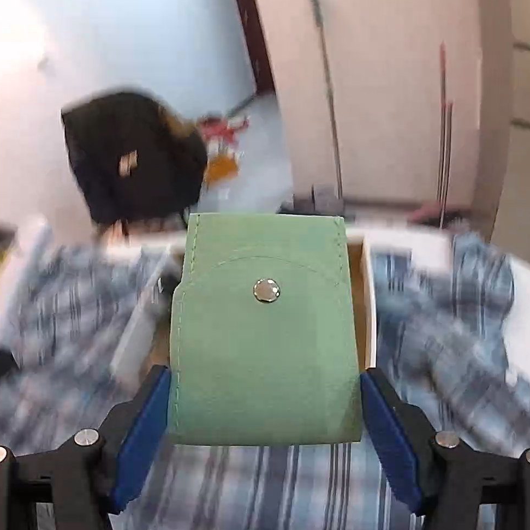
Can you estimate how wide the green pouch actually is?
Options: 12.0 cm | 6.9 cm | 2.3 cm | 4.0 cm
6.9 cm
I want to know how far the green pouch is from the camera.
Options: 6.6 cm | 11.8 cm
11.8 cm
